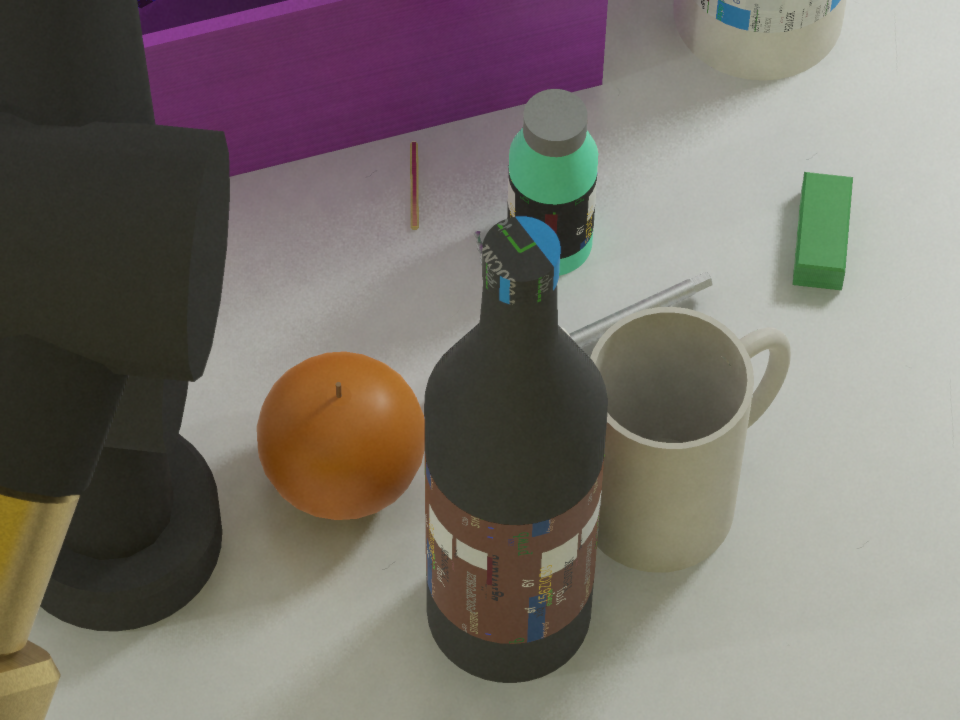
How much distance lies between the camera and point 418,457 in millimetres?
1501

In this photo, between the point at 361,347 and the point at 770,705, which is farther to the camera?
the point at 361,347

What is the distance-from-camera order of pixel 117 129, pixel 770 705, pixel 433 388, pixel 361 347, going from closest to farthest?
pixel 117 129
pixel 433 388
pixel 770 705
pixel 361 347

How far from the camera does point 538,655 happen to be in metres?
1.468

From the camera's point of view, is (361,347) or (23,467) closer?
(23,467)

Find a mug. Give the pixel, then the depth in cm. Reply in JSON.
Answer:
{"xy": [677, 401], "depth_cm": 152.0}

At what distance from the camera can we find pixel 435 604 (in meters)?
1.466

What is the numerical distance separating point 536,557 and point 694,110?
352mm

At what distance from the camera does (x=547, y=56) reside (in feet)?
5.343

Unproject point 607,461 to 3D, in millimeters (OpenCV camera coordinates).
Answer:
(57, 45, 1453)

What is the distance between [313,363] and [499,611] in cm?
15.5

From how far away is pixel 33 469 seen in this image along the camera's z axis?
959mm

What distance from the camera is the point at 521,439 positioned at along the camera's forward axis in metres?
1.316

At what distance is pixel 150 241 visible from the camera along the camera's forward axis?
93.2 cm

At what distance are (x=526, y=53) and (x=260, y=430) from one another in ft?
0.831

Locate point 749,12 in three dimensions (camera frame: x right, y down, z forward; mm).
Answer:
(134, -172, 1620)

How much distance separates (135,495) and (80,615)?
0.255 ft

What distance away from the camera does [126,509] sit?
1.445m
